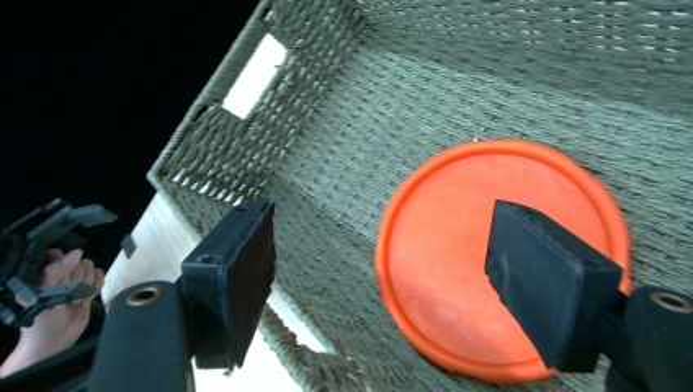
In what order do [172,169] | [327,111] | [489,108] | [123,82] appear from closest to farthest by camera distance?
[489,108] < [172,169] < [327,111] < [123,82]

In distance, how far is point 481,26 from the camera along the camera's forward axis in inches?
11.05

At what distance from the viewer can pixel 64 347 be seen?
1.379 ft

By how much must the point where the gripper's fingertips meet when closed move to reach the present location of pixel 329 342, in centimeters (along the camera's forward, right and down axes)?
(9.2, -1.8, 7.8)

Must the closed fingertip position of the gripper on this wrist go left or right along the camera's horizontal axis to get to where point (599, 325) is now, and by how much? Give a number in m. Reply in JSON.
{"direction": "right", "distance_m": 0.039}

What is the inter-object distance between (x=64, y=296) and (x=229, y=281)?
369mm

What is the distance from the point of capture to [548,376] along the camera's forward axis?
189 millimetres

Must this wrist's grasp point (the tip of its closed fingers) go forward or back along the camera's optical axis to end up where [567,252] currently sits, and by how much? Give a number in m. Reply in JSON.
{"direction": "back", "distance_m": 0.042}

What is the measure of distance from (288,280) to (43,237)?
0.995ft

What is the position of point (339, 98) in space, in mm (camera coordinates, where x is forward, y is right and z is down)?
(377, -7, -103)

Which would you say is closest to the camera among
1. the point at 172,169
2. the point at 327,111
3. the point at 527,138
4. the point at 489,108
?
the point at 527,138

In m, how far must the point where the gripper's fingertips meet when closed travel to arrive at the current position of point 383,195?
0.192

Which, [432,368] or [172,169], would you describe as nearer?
[432,368]

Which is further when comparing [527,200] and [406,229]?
[406,229]

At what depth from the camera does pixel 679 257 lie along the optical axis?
0.609 ft

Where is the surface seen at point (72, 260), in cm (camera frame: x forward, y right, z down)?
(39.8, -30.8, 7.3)

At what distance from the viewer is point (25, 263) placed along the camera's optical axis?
363mm

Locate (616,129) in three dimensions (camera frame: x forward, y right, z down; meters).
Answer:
(0.221, 0.170, -0.041)

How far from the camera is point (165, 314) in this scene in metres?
0.061

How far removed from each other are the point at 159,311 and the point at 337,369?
0.434 ft

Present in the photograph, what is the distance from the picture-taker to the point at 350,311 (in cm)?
28.0

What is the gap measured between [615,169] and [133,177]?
2.319 ft

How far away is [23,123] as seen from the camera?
52.8 cm

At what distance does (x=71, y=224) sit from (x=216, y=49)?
0.401 m

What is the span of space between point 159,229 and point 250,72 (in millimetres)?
262

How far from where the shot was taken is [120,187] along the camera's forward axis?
25.36 inches

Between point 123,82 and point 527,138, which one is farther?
point 123,82
